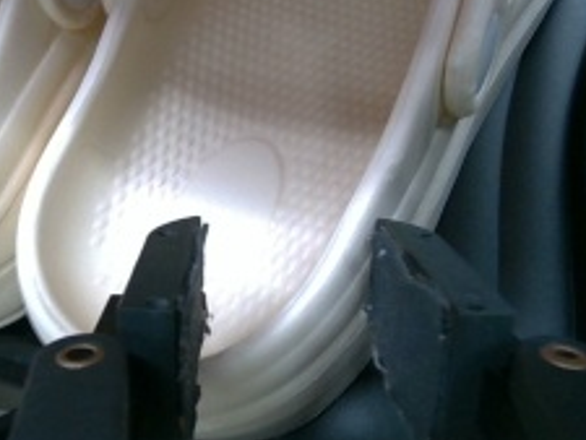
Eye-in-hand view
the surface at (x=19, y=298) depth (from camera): 14.6 cm.
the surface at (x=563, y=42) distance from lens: 18.3 cm.
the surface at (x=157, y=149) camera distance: 14.2 cm.
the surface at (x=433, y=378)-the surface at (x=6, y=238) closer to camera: The surface at (x=433, y=378).
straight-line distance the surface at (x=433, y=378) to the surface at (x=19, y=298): 11.6 cm.
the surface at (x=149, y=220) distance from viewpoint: 13.7 cm.
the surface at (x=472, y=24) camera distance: 12.0 cm.
